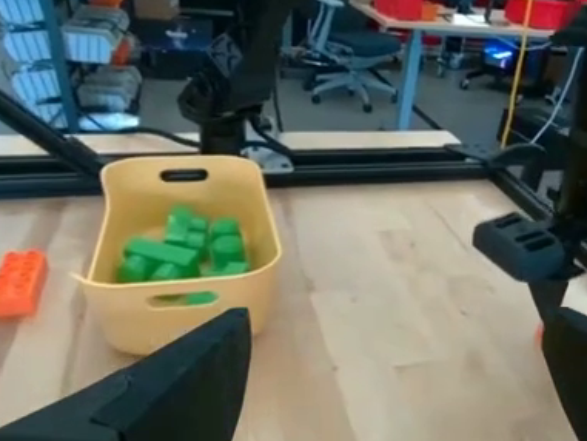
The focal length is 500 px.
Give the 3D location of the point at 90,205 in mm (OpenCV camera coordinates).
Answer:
(-219, -15, 570)

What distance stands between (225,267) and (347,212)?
189mm

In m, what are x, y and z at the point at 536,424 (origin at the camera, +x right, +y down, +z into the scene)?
(0.172, 0.145, 0.330)

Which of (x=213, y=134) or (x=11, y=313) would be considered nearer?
(x=11, y=313)

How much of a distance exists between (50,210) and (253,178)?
23.2cm

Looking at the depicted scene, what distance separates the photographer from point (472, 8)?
2493 mm

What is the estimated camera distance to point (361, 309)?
0.43m

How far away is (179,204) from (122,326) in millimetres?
182

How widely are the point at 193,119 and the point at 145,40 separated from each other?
330.8 cm

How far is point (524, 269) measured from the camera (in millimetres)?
294

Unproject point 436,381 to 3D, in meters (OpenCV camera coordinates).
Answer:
(0.109, 0.122, 0.363)

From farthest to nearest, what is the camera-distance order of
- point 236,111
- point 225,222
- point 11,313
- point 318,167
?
point 318,167
point 236,111
point 225,222
point 11,313

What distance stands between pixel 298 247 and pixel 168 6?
3488 mm

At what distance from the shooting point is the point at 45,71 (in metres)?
2.46

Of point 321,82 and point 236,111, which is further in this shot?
point 321,82

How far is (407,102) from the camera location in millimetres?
2748

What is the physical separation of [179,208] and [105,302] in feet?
0.58

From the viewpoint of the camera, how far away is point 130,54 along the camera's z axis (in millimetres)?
3164

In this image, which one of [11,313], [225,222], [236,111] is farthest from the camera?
[236,111]

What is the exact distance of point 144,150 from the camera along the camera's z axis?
0.69 m

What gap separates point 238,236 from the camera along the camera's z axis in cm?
46.0

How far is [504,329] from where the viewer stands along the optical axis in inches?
16.21

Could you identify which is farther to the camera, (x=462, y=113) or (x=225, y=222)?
(x=462, y=113)
